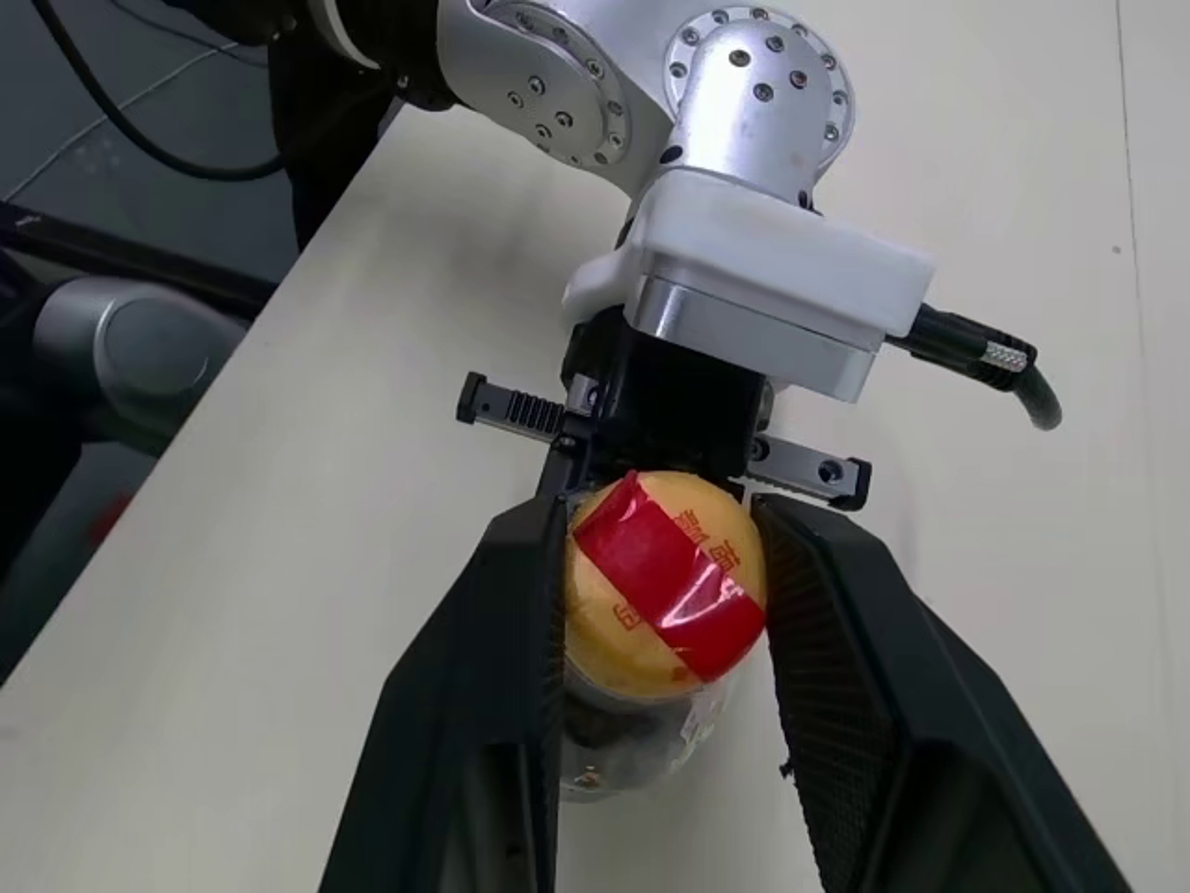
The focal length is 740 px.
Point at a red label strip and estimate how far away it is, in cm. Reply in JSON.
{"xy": [700, 613], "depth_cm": 8.3}
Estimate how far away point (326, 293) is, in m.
0.307
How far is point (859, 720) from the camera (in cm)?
6.5
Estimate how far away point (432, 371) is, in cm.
29.5
